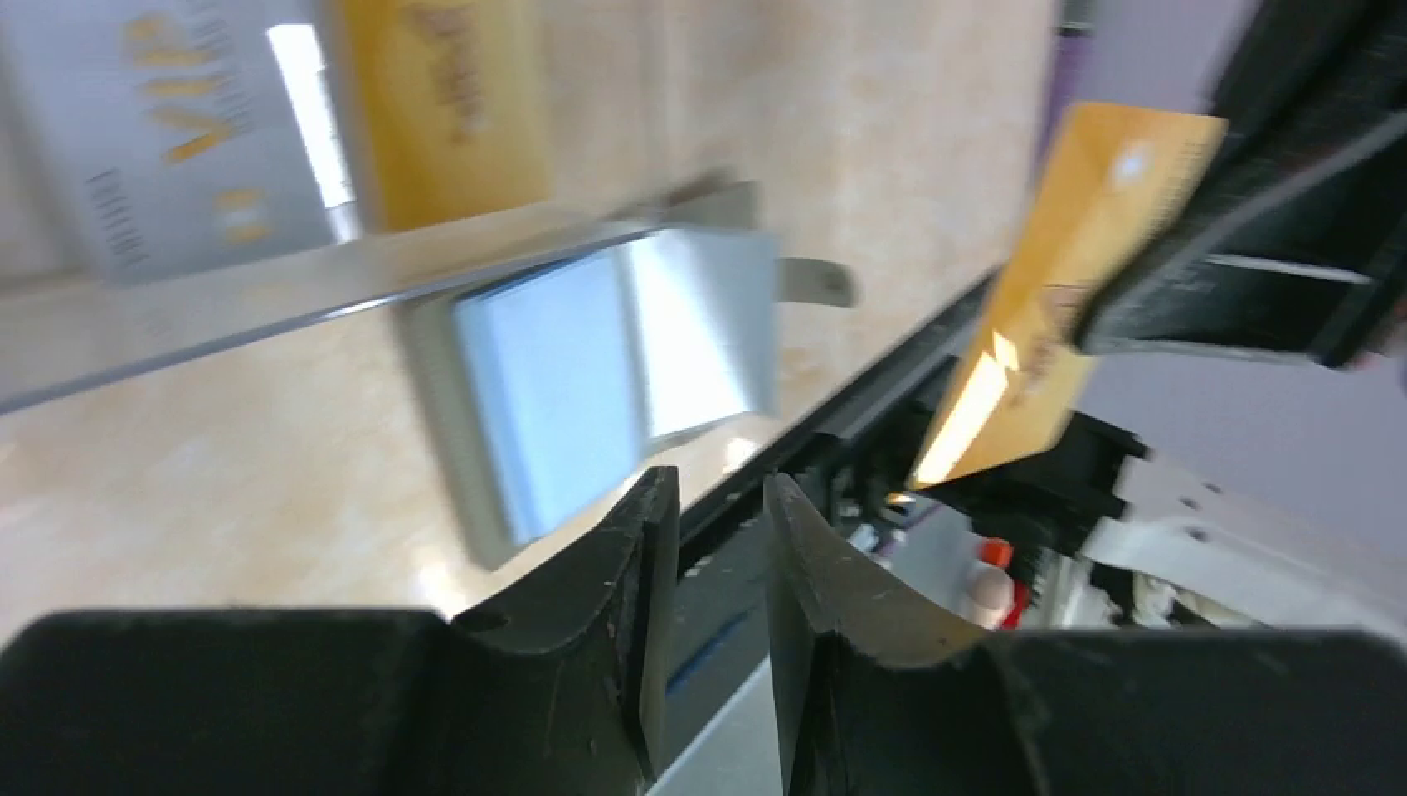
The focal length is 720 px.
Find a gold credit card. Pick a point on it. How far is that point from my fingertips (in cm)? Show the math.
Where the fingertips would meet: at (715, 491), depth: about 14.9 cm
Gold credit card: at (1130, 153), depth: about 13.7 cm
Ahead = object depth - fingertip depth = 13.7 - 14.9 = -1.2 cm
Right of the fingertips: about 8.0 cm
Down from the fingertips: about -6.7 cm
Distance = sqrt(ahead^2 + right^2 + down^2) = sqrt((-1.2)^2 + 8.0^2 + (-6.7)^2) = 10.5 cm
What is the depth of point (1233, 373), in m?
0.659
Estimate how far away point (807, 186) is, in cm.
35.8
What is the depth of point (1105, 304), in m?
0.155
